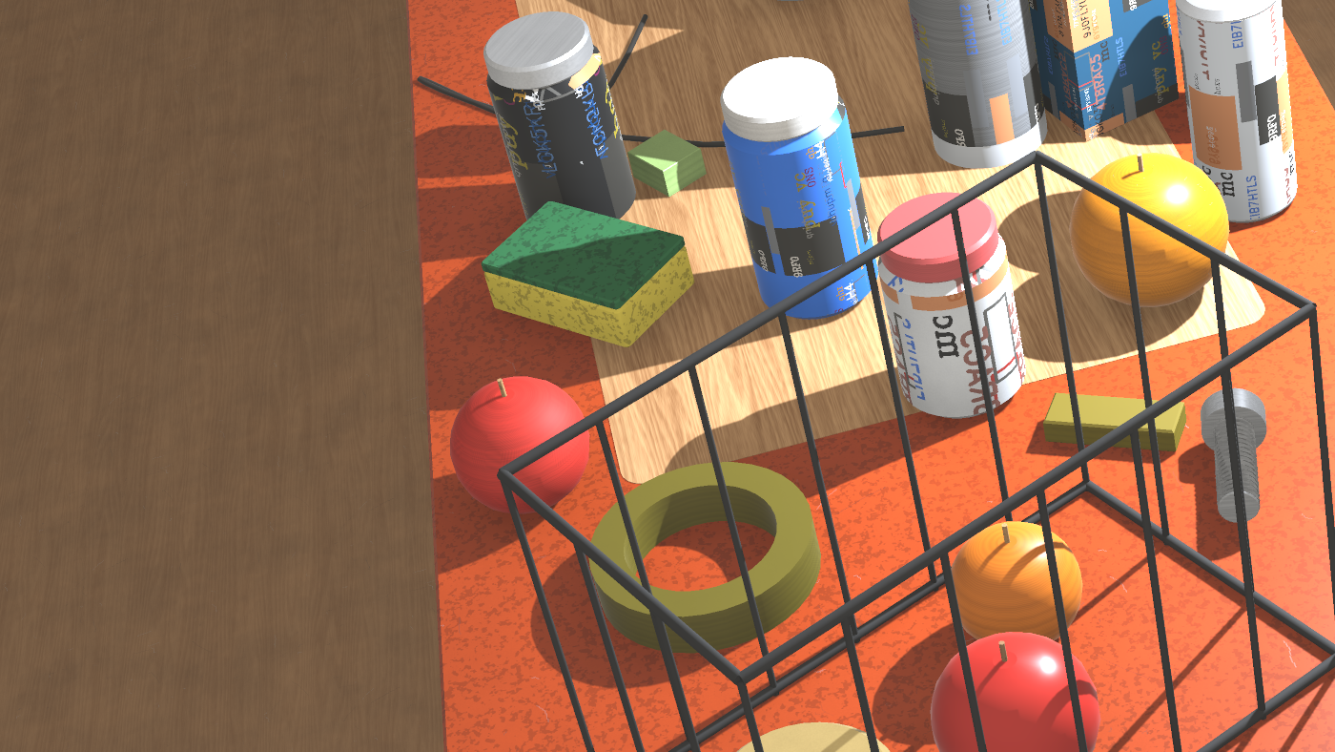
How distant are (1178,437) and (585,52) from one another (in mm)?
411

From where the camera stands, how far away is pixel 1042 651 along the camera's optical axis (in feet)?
3.917

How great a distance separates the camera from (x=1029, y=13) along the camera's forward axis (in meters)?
1.561

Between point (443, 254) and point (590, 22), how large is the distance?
248 millimetres

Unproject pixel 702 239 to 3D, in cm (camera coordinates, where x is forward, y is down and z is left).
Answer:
(159.8, -7.8, -2.0)

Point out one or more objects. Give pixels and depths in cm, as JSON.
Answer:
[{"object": "jar", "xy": [558, 115], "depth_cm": 156.6}]

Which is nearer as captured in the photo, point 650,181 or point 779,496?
point 779,496

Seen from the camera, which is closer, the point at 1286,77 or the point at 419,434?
the point at 1286,77

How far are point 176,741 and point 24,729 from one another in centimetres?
16.5

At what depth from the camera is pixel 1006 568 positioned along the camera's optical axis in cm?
125.5

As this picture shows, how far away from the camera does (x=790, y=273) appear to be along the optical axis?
1492 millimetres

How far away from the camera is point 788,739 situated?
122.5 centimetres

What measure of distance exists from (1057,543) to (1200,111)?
0.311 m

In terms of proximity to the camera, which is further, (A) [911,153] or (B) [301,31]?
(B) [301,31]

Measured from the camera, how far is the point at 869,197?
5.236 ft

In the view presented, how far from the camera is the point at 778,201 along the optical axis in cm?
146.3

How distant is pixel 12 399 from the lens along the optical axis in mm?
3084

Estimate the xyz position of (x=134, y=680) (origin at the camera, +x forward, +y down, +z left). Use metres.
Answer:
(2.672, 0.290, 0.508)
